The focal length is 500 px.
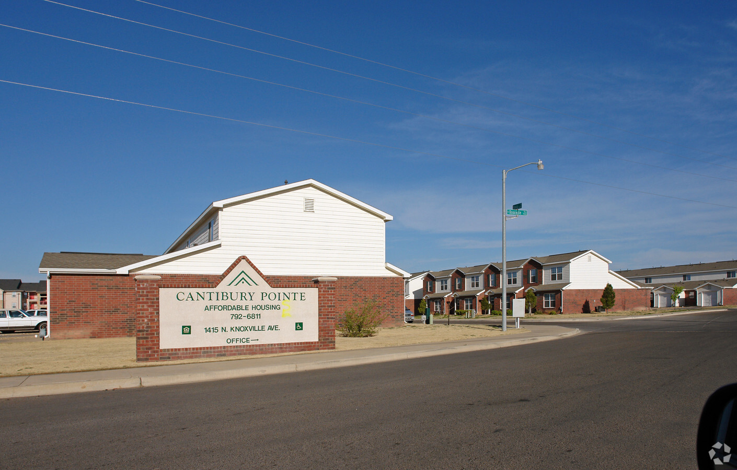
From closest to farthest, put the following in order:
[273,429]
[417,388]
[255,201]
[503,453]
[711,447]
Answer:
1. [711,447]
2. [503,453]
3. [273,429]
4. [417,388]
5. [255,201]

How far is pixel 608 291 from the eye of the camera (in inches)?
2245

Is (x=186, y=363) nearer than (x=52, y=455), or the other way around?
(x=52, y=455)

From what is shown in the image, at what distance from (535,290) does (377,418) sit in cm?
5627

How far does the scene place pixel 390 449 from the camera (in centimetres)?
582

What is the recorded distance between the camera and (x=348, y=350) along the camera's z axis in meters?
16.5

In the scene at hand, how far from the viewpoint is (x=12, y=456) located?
582 cm

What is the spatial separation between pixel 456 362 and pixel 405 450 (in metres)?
7.94

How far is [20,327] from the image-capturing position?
33.7 m

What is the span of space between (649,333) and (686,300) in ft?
213

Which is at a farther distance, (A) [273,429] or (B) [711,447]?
(A) [273,429]

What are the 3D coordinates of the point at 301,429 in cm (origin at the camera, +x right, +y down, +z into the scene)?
(-90, 262, 678)

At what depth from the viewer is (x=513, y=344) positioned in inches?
741

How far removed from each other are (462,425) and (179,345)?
10.00m

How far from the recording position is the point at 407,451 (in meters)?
5.73

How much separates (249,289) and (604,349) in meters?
11.2

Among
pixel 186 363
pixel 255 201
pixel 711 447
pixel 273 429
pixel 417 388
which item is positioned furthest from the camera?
pixel 255 201

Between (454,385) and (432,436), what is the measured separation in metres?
3.70

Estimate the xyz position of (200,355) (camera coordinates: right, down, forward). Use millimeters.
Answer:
(-4840, 3485, 14469)

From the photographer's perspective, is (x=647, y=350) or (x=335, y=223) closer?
(x=647, y=350)

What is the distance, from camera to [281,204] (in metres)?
26.4

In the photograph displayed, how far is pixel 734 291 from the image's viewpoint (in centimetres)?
7012

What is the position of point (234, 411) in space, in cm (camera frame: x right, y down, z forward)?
(-211, 280, 794)
